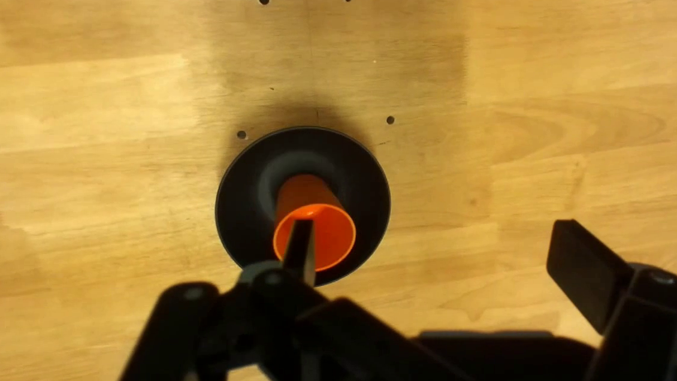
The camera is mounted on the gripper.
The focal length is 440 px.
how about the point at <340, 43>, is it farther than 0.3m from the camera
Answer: yes
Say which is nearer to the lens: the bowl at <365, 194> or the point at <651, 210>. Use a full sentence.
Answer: Of the bowl at <365, 194> and the point at <651, 210>, nearest the camera position is the bowl at <365, 194>.
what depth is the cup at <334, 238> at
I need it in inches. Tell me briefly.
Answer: The cup at <334, 238> sits 16.9in from the camera.
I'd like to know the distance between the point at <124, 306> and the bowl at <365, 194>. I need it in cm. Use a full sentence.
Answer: The actual distance between the point at <124, 306> and the bowl at <365, 194> is close to 31.0cm.
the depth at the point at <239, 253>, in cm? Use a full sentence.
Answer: The estimated depth of the point at <239, 253> from the camera is 46.0cm.
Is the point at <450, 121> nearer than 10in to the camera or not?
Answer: no
